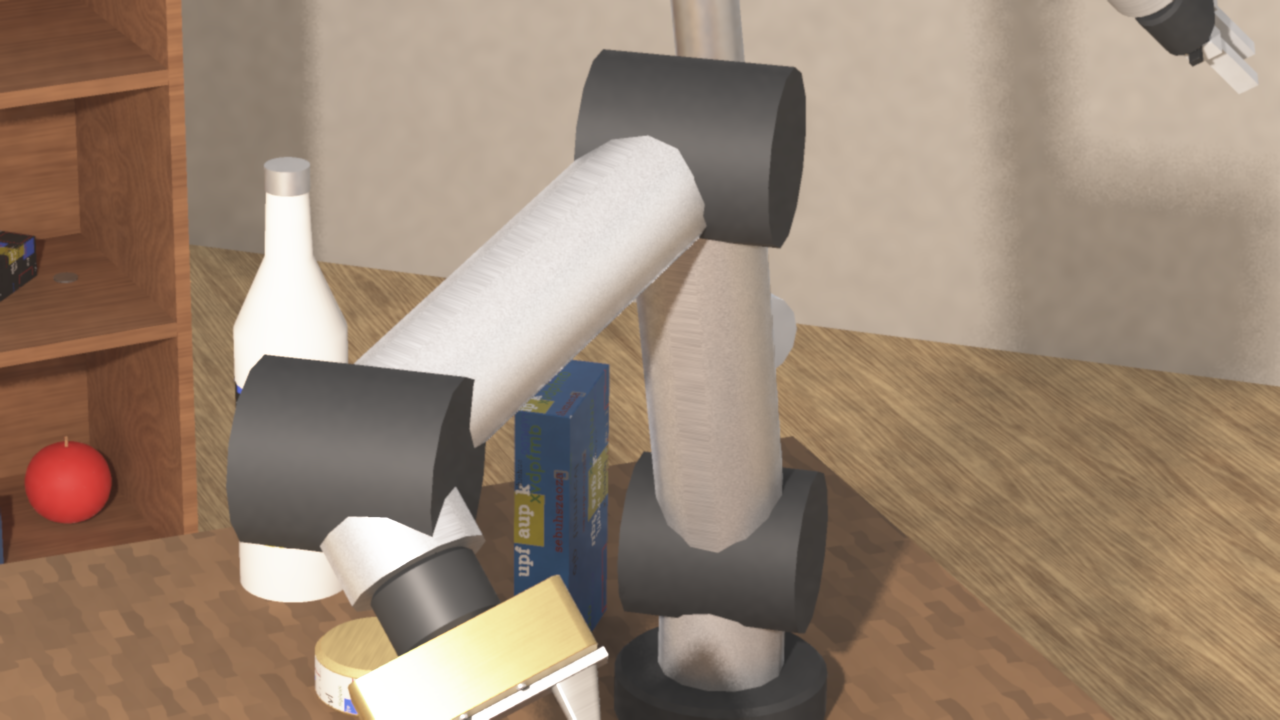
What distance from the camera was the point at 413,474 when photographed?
198.0 centimetres

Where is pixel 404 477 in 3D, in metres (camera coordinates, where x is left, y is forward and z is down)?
(0.122, 1.981, 0.061)

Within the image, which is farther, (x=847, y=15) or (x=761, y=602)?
(x=847, y=15)

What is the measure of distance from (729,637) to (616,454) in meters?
2.129

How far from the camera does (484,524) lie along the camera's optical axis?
2702mm

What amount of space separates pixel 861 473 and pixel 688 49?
1960mm

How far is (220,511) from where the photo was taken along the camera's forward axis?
4.346 meters

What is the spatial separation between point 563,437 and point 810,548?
0.177 meters

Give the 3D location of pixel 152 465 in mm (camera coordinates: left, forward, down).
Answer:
(469, 3664, 101)

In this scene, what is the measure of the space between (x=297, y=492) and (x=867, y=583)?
0.717 meters

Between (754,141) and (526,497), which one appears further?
(526,497)

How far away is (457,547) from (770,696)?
0.437 m

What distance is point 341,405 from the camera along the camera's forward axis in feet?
6.558

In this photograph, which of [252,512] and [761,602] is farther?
[761,602]

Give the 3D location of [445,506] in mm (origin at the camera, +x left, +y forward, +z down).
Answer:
(102, 2004, 77)

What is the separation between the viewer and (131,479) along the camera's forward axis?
3729 millimetres

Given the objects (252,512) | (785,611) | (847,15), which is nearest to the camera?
(252,512)

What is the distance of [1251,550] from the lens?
14.086 feet

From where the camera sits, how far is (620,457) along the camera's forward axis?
4.502m

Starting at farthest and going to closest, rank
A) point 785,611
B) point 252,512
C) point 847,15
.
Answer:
point 847,15
point 785,611
point 252,512

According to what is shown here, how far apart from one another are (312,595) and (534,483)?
0.219 metres

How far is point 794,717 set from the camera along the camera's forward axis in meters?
2.393

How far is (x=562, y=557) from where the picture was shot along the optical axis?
2.466 m
